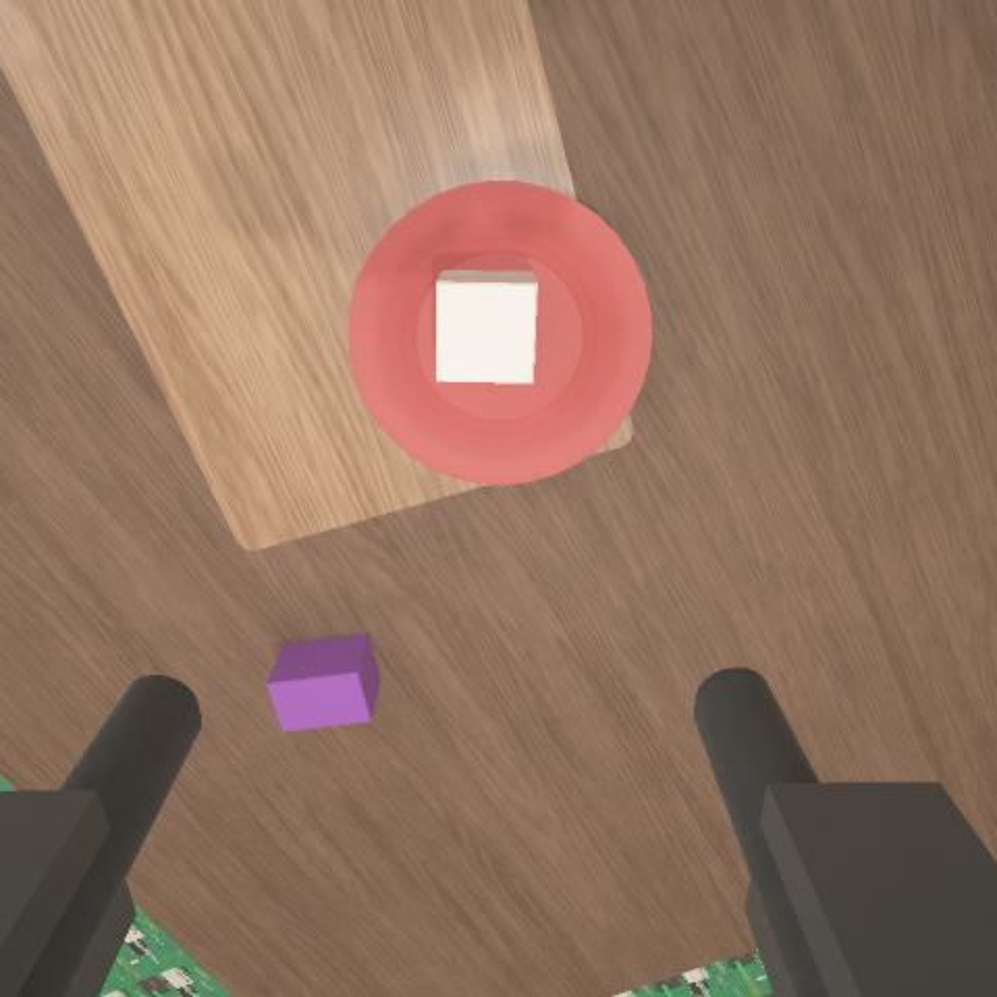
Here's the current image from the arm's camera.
Laterally, the block at (484,327) lies away from the gripper tips by 0.6 cm to the right.
The left-right offset of the plate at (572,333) with respect to the end effector is 5.7 cm to the right.
In this camera frame, the fingers aim at the block at (484,327) once they move up.
The gap between the jaw tips and the block at (325,682) is about 37.4 cm.
